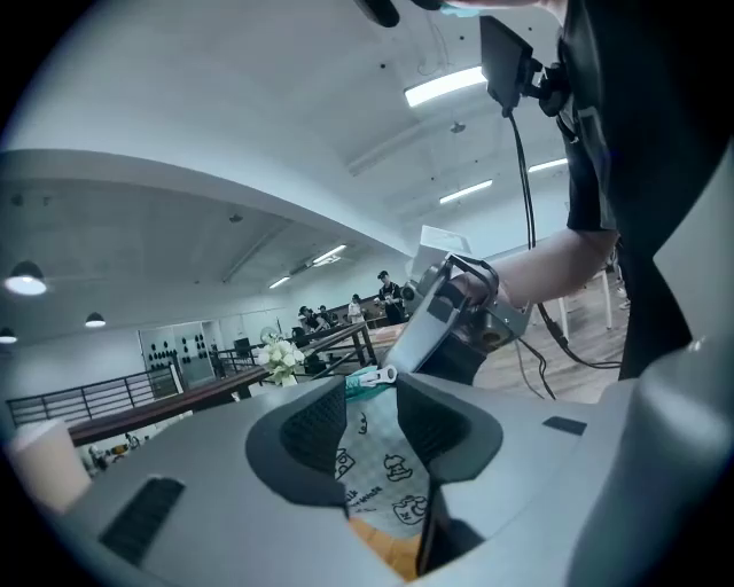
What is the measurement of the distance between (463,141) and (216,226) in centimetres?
487.8

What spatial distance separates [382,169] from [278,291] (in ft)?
15.927

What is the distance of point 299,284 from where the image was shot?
5.623m

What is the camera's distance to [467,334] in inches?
6.22

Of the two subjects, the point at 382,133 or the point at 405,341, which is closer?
the point at 405,341

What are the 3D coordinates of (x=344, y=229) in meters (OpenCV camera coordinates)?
(-0.293, -0.767, 2.066)

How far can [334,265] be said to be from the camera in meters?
5.334

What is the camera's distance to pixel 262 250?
4.050 meters

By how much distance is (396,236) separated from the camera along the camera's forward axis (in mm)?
4002

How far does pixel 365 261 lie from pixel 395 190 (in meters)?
2.209

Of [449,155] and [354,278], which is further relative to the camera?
[354,278]

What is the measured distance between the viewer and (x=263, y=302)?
201.14 inches

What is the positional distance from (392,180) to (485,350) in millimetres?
3854

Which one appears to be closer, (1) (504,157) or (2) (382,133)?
(2) (382,133)

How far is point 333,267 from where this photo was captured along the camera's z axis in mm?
5348

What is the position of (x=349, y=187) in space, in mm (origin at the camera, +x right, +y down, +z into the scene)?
(-301, -1647, 2484)

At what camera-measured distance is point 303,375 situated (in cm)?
243.6

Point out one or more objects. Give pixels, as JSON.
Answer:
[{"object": "pouch", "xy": [384, 453]}]
